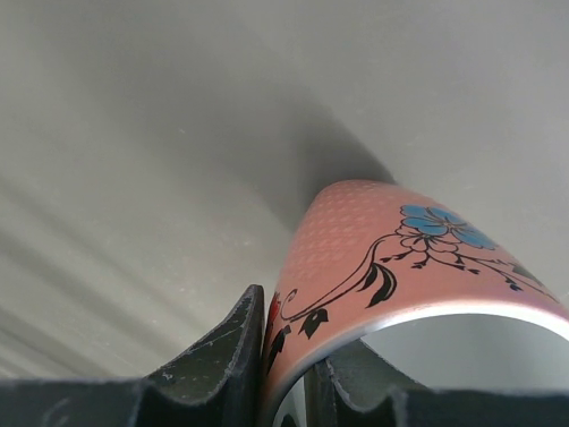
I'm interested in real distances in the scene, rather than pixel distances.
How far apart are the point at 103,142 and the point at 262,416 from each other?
0.129 m

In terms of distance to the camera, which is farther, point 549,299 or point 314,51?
point 314,51

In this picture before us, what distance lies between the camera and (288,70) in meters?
0.172

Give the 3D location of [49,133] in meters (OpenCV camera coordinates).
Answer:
(-0.091, -0.031, 0.176)

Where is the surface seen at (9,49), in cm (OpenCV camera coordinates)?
(-9.8, -5.9, 16.3)

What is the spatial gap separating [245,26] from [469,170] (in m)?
0.111

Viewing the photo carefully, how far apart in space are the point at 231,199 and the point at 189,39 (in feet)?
0.213

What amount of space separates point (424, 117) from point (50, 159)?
15.2 cm

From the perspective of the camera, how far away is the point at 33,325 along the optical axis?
212 millimetres

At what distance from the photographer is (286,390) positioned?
9.2 centimetres

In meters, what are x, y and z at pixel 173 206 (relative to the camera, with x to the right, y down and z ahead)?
(-0.047, -0.003, 0.192)

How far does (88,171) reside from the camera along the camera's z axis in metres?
0.183

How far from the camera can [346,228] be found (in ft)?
0.419

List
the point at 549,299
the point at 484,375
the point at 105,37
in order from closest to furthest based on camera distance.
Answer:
the point at 549,299 → the point at 484,375 → the point at 105,37

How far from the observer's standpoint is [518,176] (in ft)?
0.645

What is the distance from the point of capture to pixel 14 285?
7.96 inches

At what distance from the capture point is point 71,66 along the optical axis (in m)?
0.166

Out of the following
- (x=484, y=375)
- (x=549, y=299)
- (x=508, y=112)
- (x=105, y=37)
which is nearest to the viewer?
(x=549, y=299)

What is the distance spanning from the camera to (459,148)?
7.47 inches

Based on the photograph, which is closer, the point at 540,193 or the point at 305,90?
the point at 305,90

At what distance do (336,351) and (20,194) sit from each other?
0.516 feet

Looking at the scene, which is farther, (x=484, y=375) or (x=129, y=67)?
(x=129, y=67)

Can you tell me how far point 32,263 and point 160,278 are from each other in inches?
2.20
